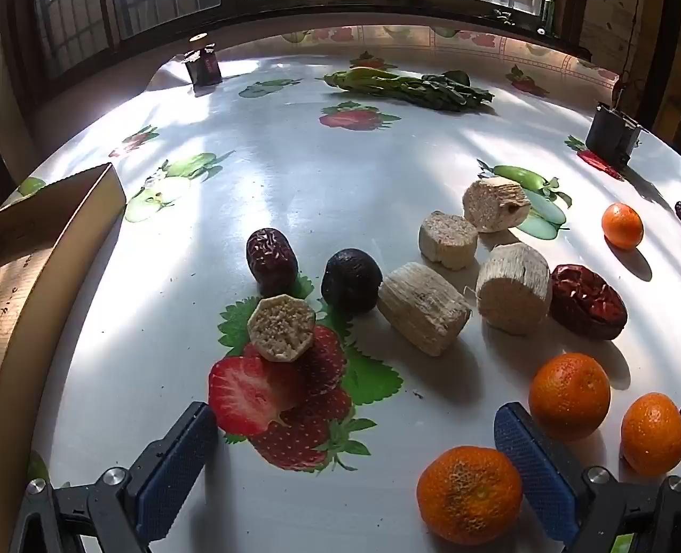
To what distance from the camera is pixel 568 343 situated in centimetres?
12.2

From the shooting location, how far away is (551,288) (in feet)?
0.384

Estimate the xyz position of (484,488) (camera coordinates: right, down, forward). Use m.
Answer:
(0.039, 0.057, 0.069)

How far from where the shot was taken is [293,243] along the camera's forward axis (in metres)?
0.170

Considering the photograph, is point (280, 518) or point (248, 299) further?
point (248, 299)

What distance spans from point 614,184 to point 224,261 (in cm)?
33.8

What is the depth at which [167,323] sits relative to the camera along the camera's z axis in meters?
0.139

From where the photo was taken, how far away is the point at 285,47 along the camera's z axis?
49.5cm

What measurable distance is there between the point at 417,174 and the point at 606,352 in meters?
0.160

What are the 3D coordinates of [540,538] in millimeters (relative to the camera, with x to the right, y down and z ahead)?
(69, 89, 70)

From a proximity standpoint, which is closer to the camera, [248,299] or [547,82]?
[248,299]

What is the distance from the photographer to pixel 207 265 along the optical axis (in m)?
0.163

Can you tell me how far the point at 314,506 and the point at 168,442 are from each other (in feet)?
0.167

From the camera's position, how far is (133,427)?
10.5 cm

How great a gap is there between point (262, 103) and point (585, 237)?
349 mm

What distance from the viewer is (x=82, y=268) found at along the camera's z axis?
16.1cm

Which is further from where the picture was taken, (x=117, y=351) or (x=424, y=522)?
(x=117, y=351)
